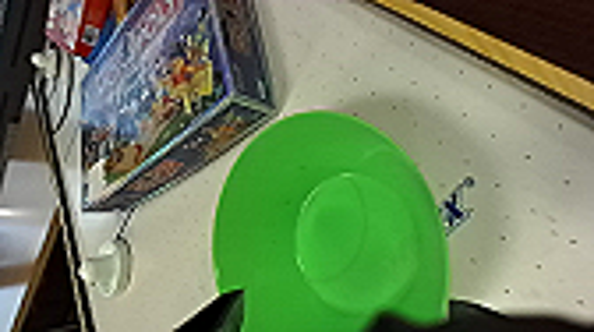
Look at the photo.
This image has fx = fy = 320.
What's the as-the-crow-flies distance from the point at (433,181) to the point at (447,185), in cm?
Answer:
about 1.1 centimeters
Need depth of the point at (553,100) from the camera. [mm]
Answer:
about 205 millimeters
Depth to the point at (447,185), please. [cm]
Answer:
about 24.6 centimeters
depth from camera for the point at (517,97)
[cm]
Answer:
about 22.0 centimeters
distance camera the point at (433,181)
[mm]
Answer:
about 253 millimeters
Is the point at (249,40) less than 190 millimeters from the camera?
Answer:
no
